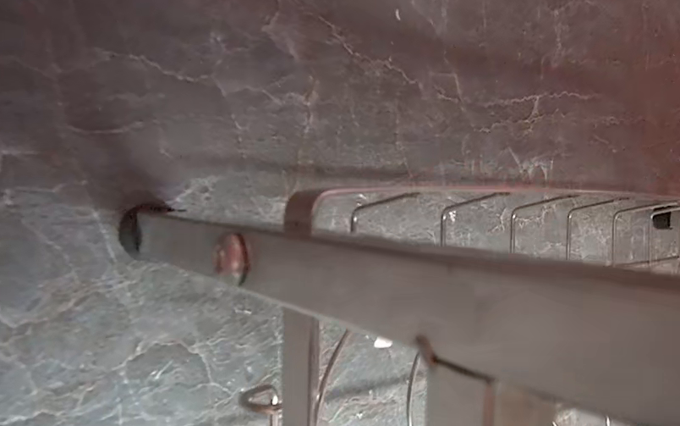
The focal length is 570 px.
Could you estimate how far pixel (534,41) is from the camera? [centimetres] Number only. 27.4
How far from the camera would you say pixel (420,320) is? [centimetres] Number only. 6.9
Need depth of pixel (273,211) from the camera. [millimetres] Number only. 210
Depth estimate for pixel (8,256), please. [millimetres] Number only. 175
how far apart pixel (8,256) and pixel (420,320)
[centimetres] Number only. 14.0
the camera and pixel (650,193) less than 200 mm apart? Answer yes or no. no
